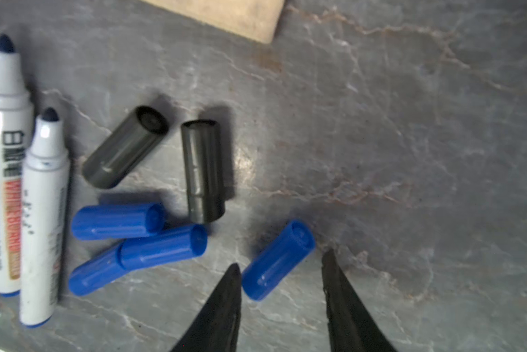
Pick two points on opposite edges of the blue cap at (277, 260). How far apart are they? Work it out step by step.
Actual size ~ 1.3 cm
Endpoints: (265, 249), (289, 272)
Size in the image = sqrt((289 - 265)**2 + (272 - 249)**2) = 33 px
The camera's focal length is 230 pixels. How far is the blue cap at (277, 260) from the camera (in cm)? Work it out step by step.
Depth = focal length * actual size / size in the image = 230 * 1.3 / 33 = 9.1 cm
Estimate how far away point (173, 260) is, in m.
0.10
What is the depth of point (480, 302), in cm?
9.6
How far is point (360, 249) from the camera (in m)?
0.10
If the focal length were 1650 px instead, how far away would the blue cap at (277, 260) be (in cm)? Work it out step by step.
Depth = focal length * actual size / size in the image = 1650 * 1.3 / 33 = 65.0 cm
